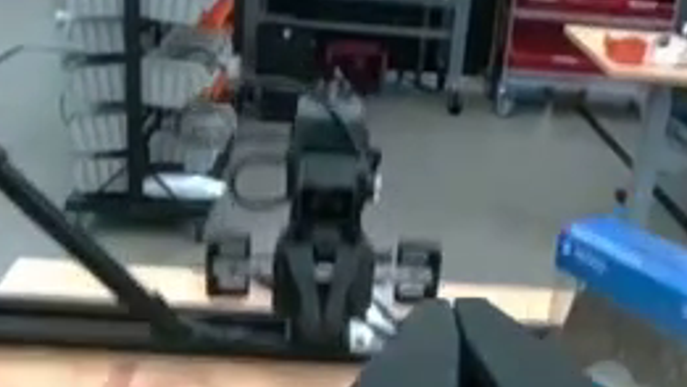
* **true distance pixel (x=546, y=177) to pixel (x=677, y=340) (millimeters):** 3129
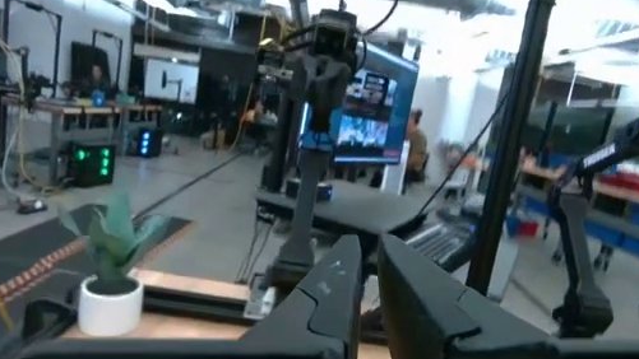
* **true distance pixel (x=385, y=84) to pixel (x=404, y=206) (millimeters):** 461
